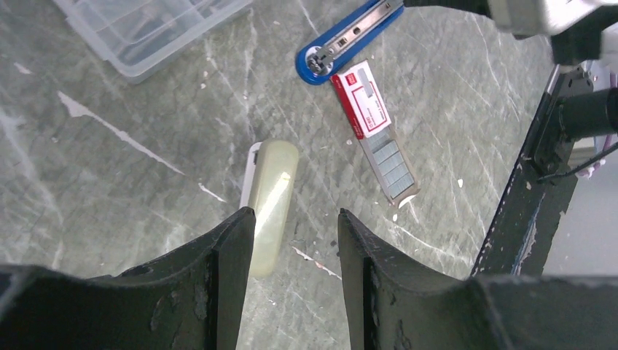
Depth to the small white red-edged box near 366,109, please. [cm] No need to be exact.
Answer: 30 cm
Could you estimate how far pixel 146,92 is from the camera? [cm] No need to be exact.
Answer: 24 cm
Looking at this photo, what's the depth of pixel 328,195? [cm] No need to be exact.
Answer: 30 cm
For my depth test, please say which of pixel 259,290 and pixel 513,185 is the farther object.
Answer: pixel 513,185
Is pixel 533,93 less than 100 cm from the camera?
Answer: yes
camera to pixel 245,133 distance pls
[cm] No need to be exact.
Answer: 27 cm
How far is pixel 376,203 from me, looking through this camera? [cm] No need to be exact.
Answer: 33 cm
